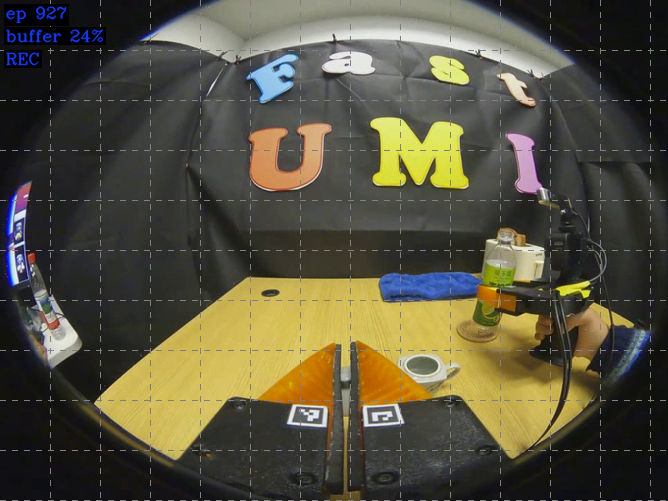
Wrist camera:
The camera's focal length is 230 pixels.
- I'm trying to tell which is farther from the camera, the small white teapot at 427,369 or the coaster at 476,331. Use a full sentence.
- Ranking the small white teapot at 427,369 and the coaster at 476,331 by depth, the farther comes out as the coaster.
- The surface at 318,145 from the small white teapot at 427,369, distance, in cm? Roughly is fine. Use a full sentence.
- The surface at 318,145 and the small white teapot at 427,369 are 75cm apart.
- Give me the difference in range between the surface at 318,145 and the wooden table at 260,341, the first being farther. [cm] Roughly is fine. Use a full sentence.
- With the wooden table at 260,341 set to zero depth, the surface at 318,145 sits at 32cm.
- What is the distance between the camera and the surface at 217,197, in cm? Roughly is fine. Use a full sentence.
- In this image, the depth of the surface at 217,197 is roughly 70cm.
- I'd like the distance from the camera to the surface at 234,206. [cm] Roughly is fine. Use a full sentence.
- The picture puts the surface at 234,206 at a depth of 71cm.
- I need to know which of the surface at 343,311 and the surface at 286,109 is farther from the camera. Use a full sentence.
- Between the surface at 343,311 and the surface at 286,109, the one lying at greater depth is the surface at 286,109.
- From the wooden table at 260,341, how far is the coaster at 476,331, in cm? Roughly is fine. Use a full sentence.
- Between the wooden table at 260,341 and the coaster at 476,331, the distance is 40cm.
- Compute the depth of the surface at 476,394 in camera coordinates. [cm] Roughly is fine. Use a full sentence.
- The surface at 476,394 is at a depth of 18cm.
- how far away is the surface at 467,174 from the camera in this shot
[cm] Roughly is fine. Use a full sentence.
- The estimated depth of the surface at 467,174 from the camera is 61cm.
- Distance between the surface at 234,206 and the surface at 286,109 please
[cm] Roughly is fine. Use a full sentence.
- distance from the surface at 234,206 to the surface at 286,109 is roughly 46cm
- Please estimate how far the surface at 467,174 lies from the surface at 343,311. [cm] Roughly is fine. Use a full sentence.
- The real-world distance between the surface at 467,174 and the surface at 343,311 is approximately 63cm.
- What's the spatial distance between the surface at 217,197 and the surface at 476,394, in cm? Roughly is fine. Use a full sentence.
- The surface at 217,197 and the surface at 476,394 sit about 90cm from each other.
